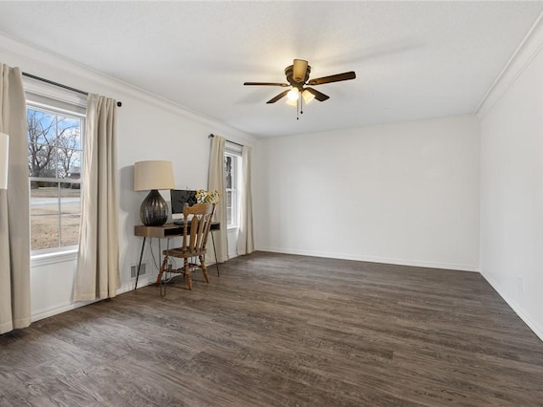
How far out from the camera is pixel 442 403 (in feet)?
5.24

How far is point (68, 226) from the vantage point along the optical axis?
117 inches

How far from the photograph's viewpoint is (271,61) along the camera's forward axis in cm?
282

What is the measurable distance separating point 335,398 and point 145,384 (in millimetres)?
1114

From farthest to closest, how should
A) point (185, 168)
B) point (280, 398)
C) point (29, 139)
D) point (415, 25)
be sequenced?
point (185, 168)
point (29, 139)
point (415, 25)
point (280, 398)

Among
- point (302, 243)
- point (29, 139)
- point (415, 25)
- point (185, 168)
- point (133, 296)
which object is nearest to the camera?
point (415, 25)

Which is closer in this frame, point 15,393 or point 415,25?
point 15,393

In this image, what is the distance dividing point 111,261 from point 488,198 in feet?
15.9

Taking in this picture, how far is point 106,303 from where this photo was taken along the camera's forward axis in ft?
10.0

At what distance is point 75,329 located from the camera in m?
2.43

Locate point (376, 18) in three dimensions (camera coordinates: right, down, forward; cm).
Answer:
(77, -137, 217)

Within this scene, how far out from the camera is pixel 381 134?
5.21m

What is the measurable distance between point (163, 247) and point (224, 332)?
2.05 metres

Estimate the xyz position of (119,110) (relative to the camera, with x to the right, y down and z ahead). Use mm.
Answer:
(-1803, -1106, 3386)

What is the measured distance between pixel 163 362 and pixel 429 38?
3.24 m

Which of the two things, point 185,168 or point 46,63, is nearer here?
point 46,63

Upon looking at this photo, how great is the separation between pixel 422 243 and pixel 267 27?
13.9 feet

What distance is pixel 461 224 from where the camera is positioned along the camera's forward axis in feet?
15.4

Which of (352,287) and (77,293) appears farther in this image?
(352,287)

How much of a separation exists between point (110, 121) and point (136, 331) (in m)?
2.19

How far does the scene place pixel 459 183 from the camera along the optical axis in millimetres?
4704

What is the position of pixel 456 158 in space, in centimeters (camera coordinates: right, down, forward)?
(295, -72, 471)

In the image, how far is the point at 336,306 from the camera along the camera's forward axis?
3.05 metres
